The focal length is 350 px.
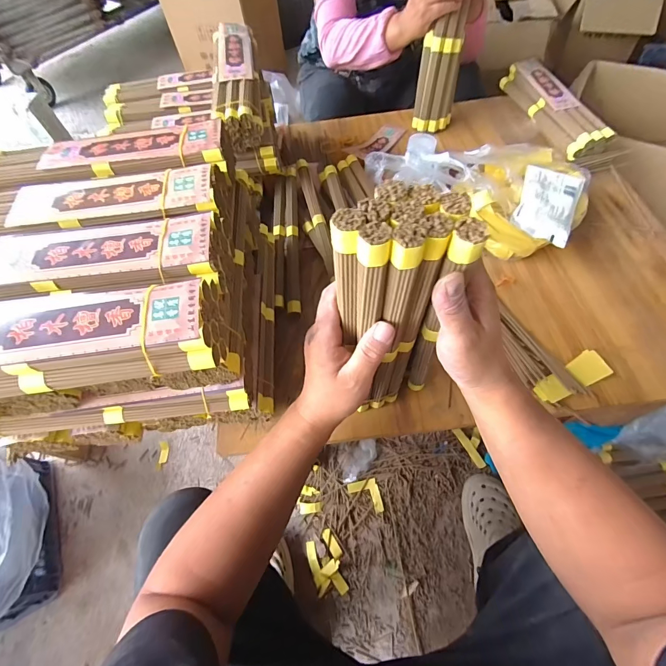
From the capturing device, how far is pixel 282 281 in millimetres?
585

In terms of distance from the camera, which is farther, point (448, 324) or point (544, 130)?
point (544, 130)

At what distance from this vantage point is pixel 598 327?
1.721ft

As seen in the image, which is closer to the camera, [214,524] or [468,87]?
[214,524]

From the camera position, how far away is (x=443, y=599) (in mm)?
713

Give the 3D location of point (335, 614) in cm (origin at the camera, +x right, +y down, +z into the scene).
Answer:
(0.5, 57.1, 71.3)

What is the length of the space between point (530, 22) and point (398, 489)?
1.467m

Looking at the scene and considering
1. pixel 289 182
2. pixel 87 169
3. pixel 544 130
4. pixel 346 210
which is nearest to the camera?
pixel 346 210

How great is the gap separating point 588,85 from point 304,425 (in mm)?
1313

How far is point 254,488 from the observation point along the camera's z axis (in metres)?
0.333

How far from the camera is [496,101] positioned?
84.0 centimetres

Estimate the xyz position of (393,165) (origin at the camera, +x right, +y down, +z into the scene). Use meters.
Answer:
(0.112, -0.307, 0.643)

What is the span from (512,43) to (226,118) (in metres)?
1.108

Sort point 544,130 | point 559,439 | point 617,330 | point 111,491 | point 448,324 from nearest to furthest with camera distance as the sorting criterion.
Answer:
point 448,324 → point 559,439 → point 617,330 → point 544,130 → point 111,491

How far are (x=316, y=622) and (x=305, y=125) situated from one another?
109.6 centimetres

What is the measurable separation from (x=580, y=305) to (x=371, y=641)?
0.732 meters

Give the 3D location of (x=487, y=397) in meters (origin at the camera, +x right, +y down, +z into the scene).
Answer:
(0.133, 0.055, 0.301)

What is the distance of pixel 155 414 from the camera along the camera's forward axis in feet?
1.336

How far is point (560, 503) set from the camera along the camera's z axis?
0.953 feet

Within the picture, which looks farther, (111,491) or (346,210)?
(111,491)

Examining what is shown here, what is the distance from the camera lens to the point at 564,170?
2.032 feet

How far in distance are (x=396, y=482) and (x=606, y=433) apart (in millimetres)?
447

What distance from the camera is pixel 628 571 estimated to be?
267mm
